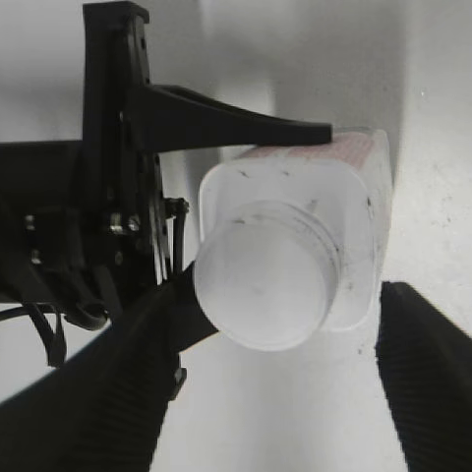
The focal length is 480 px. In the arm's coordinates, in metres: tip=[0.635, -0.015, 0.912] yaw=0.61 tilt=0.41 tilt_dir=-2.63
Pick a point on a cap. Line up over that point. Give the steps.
Cap: at (262, 286)
Spot straight below the gripper: (277, 319)
Gap right in the image: about -0.004 m
Gap up in the image: about 0.008 m
Image right, in the arm's axes = (cos(yaw), sin(yaw)) = (cos(0.61), sin(0.61)) = (0.820, 0.573)
Image up, in the arm's axes = (-sin(yaw), cos(yaw)) = (-0.573, 0.820)
Move = gap right * image right + gap up * image up = -0.004 * (0.820, 0.573) + 0.008 * (-0.573, 0.820) = (-0.008, 0.004) m
New position = tip + move = (0.635, -0.015) + (-0.008, 0.004) = (0.627, -0.011) m
Length of the move = sqrt((-0.008)^2 + 0.004^2) = 0.009 m
Lined up to begin with (within 0.02 m)? 0.009 < 0.02, so yes
